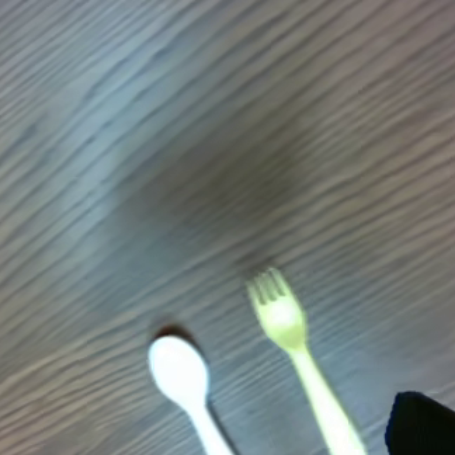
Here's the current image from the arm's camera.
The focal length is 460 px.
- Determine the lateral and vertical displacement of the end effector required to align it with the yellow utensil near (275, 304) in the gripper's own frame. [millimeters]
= right by 67; down by 74
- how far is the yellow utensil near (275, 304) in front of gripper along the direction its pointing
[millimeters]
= 170
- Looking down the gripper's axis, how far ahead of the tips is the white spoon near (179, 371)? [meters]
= 0.162
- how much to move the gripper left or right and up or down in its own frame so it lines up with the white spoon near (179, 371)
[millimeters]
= right by 8; down by 121
